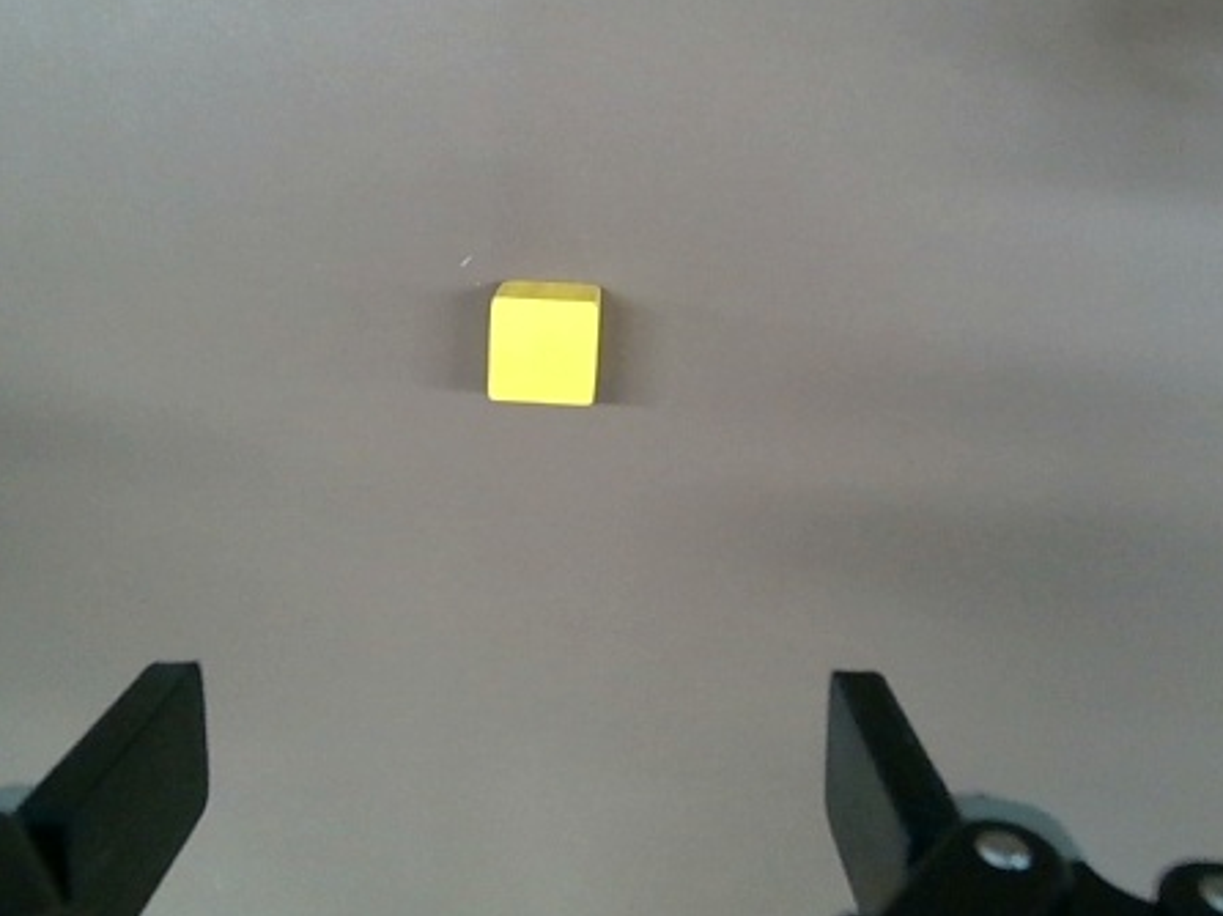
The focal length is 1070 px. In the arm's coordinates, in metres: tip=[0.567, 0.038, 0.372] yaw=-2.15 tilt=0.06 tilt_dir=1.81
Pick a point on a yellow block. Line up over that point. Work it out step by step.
Yellow block: at (544, 335)
Where the gripper would land: (596, 327)
Offset right in the image ≈ -0.024 m
Offset up in the image ≈ -0.004 m
Image right, in the arm's axes = (cos(yaw), sin(yaw)) = (cos(-2.15), sin(-2.15)) = (-0.547, -0.837)
Image up, in the arm's axes = (-sin(yaw), cos(yaw)) = (0.837, -0.547)
Move = offset right × image right + offset up × image up = -0.024 × (-0.547, -0.837) + (-0.004) × (0.837, -0.547) = (0.010, 0.022) m
Target = tip + move = (0.567, 0.038) + (0.010, 0.022) = (0.577, 0.060) m
Distance to move = √(0.010² + 0.022²) = 0.024 m
Lined up before moving (within 0.02 m)? 0.024 ≥ 0.02, so no
